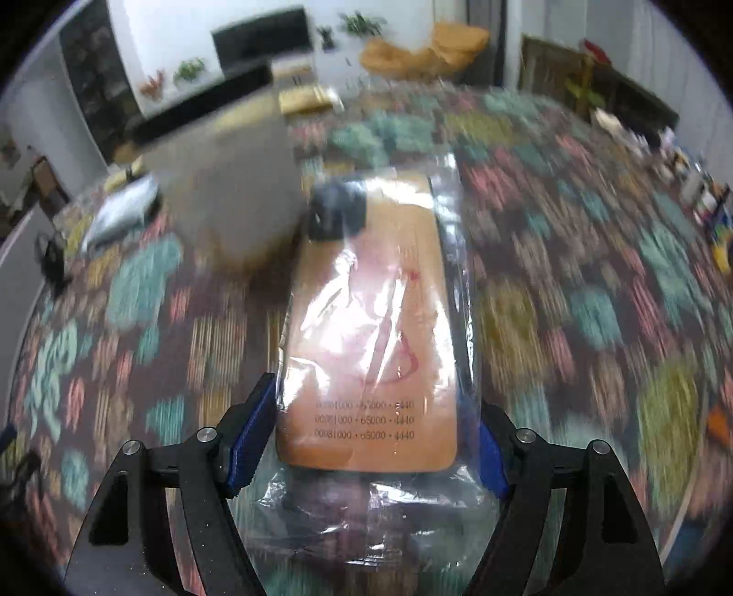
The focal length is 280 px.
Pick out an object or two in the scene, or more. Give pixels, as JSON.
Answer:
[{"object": "clear container", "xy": [233, 193]}]

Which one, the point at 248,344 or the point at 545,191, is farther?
the point at 545,191

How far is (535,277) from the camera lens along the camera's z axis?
162 millimetres

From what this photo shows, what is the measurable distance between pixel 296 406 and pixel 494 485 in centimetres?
8.1

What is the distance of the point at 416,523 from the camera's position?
9.9 centimetres

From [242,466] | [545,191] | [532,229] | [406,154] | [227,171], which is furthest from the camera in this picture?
[406,154]

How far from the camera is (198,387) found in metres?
0.14

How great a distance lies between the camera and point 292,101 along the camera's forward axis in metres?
0.35

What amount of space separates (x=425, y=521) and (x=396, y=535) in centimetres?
1.5

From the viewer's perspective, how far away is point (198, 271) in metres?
0.19

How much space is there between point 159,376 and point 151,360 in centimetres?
1.6

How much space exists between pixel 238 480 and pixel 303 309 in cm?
8.2

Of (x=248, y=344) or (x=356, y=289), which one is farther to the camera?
(x=248, y=344)

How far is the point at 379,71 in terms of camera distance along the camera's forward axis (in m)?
1.32

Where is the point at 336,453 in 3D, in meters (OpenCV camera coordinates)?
(-0.010, 0.057, 0.098)

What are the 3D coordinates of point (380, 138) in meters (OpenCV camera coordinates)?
(0.020, -0.186, 0.282)

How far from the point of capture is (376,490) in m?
0.11

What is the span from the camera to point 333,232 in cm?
14.3
